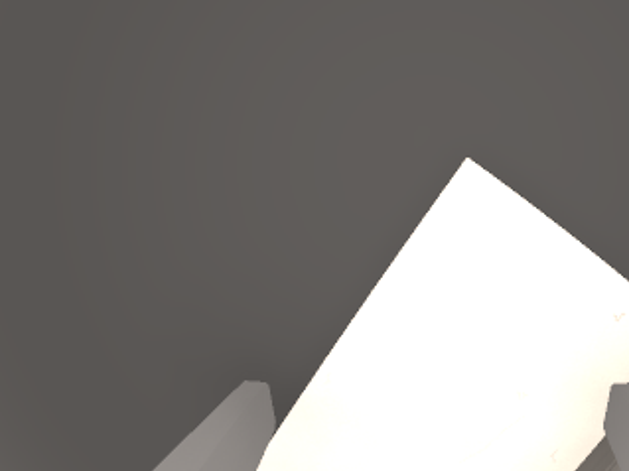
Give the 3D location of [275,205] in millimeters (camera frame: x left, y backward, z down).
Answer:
(11, -122, -8)

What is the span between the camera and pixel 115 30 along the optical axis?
12.7 cm

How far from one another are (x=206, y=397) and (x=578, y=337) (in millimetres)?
113

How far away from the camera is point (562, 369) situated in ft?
0.36

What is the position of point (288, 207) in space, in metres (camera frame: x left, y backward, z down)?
(0.007, -0.121, -0.007)

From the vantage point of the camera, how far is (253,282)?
127 mm

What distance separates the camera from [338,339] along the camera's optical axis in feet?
0.41

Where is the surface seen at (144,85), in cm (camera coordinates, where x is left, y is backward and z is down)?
(5.2, -12.7, -4.4)

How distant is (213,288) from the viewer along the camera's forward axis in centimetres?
13.1

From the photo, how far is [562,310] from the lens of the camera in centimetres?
10.6

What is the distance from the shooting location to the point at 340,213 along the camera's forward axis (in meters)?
0.12

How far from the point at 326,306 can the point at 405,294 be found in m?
0.02

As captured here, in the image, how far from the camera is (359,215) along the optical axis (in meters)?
0.12

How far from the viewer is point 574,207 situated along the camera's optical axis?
0.10m

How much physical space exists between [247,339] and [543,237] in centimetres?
8.7
